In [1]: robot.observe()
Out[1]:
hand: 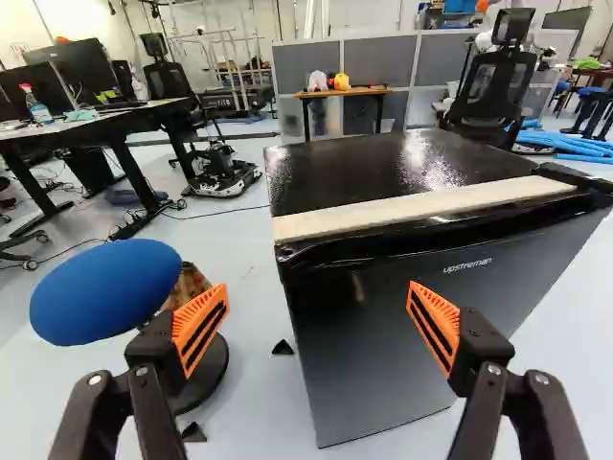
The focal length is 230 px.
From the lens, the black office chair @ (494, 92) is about 1.412 m away.
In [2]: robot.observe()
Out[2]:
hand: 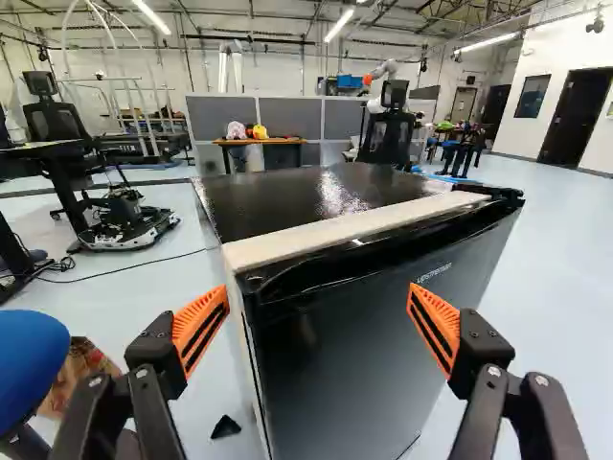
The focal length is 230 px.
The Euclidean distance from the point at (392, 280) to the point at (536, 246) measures 2.447 m.
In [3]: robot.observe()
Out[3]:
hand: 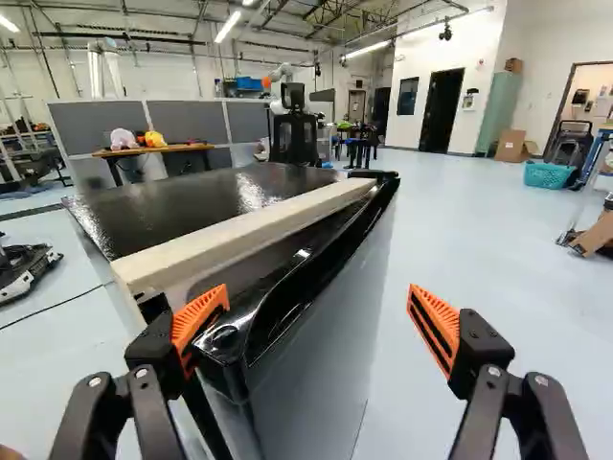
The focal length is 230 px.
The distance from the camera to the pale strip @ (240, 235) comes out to 0.230 m.
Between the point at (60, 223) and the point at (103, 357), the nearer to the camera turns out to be the point at (103, 357).
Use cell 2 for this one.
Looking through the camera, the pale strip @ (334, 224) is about 0.255 m away.
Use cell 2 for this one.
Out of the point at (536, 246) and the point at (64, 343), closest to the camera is the point at (64, 343).
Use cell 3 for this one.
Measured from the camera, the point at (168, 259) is 0.189 m away.
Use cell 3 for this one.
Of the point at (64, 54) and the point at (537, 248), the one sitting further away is the point at (64, 54).
